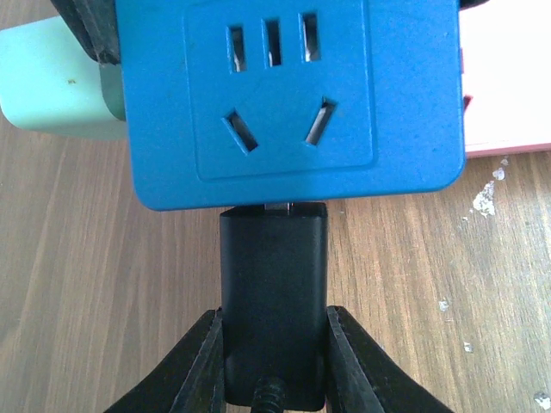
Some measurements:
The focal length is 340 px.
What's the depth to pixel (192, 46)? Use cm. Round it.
6 cm.
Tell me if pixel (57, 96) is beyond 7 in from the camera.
No.
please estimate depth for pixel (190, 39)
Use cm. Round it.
6 cm.
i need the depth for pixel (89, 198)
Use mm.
167 mm.
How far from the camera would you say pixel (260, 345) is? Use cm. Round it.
8 cm.
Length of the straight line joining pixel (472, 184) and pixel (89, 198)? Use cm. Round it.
17 cm.
